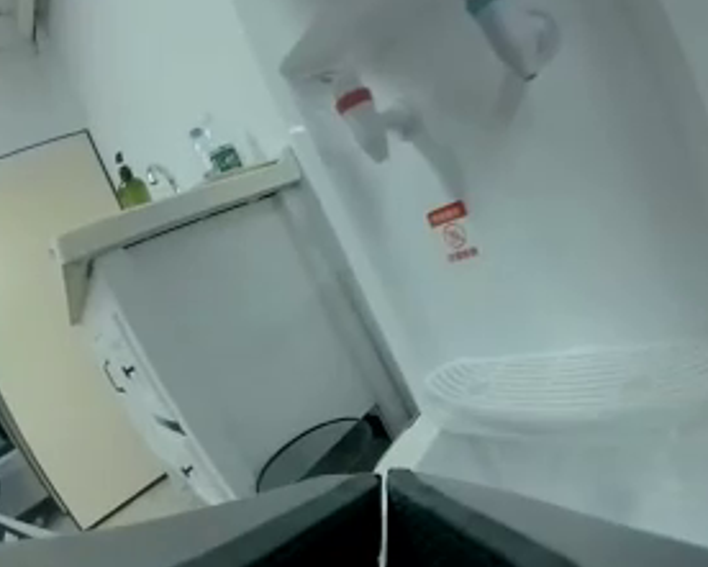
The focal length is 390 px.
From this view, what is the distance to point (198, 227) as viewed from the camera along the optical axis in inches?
27.11

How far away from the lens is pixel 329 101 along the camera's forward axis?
28.9cm

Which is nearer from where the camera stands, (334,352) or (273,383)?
(273,383)

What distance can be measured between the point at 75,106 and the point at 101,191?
1.750ft

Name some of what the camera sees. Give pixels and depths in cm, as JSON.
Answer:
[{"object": "dispenser", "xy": [511, 134], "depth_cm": 21.5}]

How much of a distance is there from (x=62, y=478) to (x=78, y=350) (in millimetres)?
526

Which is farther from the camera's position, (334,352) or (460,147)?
(334,352)

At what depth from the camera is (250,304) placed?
73.5 cm

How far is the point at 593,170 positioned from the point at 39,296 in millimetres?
1925

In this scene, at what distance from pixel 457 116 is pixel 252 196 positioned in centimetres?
59.1

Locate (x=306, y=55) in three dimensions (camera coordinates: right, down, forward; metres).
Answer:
(-0.038, -0.173, 0.269)

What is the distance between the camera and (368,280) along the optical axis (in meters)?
0.325

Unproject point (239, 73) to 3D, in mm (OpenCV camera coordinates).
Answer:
(-271, -486, 825)

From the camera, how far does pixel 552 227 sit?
0.223m

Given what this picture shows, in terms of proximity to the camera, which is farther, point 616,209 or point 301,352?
point 301,352

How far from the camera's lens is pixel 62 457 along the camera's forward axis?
1.308 metres

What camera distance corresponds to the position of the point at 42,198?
5.011ft

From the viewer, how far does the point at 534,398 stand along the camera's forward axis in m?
0.233
